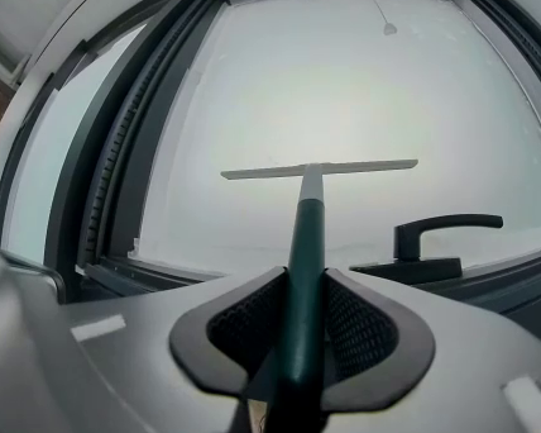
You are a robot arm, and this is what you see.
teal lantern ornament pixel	not in view
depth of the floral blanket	can't see any floral blanket
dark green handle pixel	[305, 280]
